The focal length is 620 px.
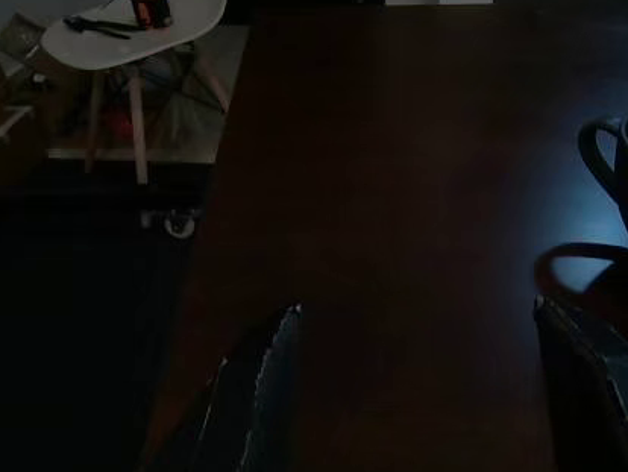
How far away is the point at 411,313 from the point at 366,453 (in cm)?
6.8

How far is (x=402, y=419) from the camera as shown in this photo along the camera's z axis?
20.9 cm

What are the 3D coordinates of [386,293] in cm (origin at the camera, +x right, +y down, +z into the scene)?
(3.1, 2.5, 26.1)

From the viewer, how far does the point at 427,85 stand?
0.435 metres

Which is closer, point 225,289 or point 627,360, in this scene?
point 627,360

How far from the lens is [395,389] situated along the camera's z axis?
0.722 ft

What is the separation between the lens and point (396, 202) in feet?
1.033

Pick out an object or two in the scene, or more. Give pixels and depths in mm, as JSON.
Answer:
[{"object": "dark table", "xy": [379, 155], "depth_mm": 355}]

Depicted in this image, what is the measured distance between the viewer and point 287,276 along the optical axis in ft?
0.899

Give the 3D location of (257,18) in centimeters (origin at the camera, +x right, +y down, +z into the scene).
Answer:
(-5.0, -19.4, 56.2)

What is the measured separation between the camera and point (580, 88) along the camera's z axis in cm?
42.6

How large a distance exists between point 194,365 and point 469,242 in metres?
0.137

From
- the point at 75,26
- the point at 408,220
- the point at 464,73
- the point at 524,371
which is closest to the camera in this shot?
the point at 524,371

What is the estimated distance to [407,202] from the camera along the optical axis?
12.39 inches

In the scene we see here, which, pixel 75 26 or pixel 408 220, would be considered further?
pixel 75 26

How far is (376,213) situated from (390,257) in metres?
0.035

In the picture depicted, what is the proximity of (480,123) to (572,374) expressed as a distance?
32.1 centimetres

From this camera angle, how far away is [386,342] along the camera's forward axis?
0.239m
